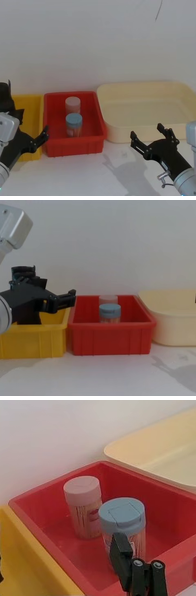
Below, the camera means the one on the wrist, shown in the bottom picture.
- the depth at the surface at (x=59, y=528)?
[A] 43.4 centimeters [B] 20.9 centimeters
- A
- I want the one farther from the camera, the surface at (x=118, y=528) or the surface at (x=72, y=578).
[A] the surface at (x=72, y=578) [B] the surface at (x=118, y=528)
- B
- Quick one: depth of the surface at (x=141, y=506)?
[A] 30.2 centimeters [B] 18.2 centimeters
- A
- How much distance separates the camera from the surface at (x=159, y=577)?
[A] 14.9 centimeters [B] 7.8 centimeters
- A
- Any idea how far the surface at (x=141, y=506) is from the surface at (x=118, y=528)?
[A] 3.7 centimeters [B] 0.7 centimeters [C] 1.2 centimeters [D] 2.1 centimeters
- A
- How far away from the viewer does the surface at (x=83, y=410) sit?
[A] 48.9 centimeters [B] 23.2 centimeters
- A
